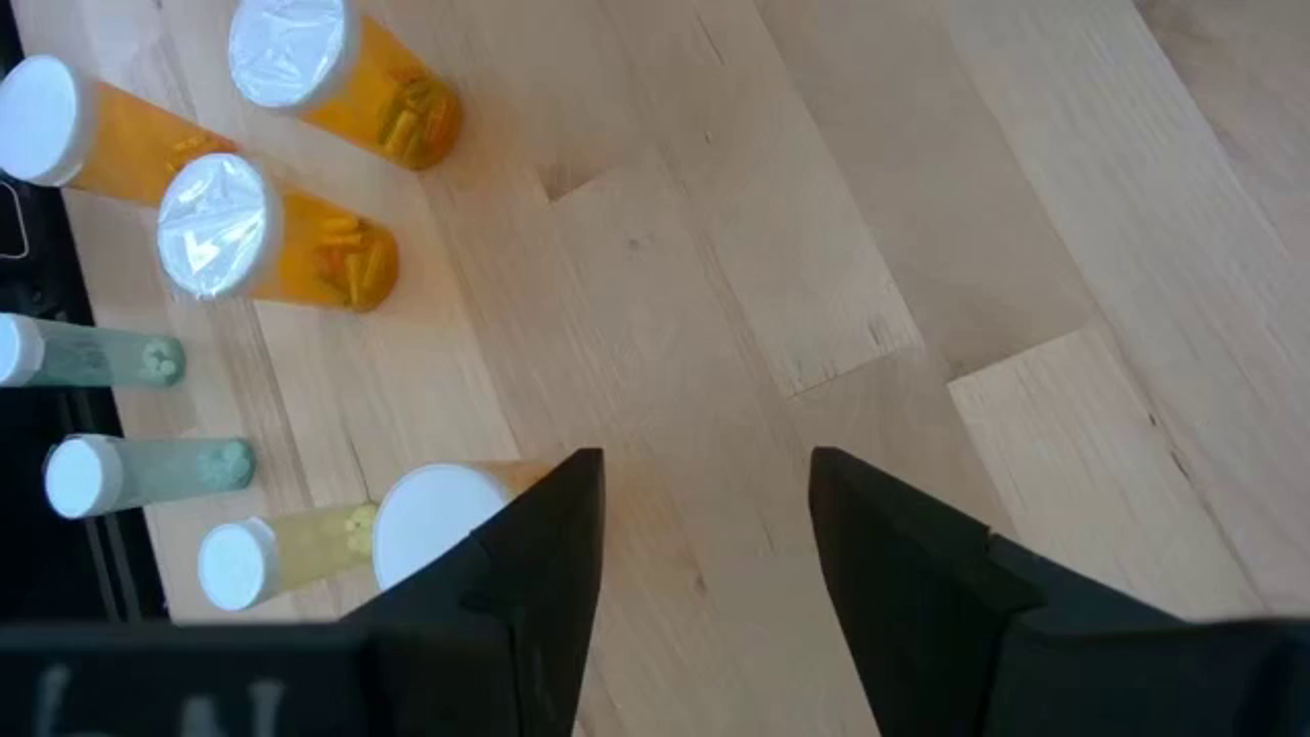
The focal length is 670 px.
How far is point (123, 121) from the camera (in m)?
0.24
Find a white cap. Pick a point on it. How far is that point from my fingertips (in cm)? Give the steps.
Where the fingertips would meet: pixel (717, 484), depth ≈ 10.9 cm
White cap: pixel (48, 91), depth ≈ 22.8 cm
Forward = object depth - fingertip depth = 22.8 - 10.9 = 11.9 cm
Right of the fingertips ≈ -22.0 cm
Down from the fingertips ≈ -11.6 cm
Straight-line distance = √(forward² + right² + down²) = √(11.9² + (-22.0)² + (-11.6)²) = 27.6 cm
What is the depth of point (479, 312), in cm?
24.9
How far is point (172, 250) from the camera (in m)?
0.20
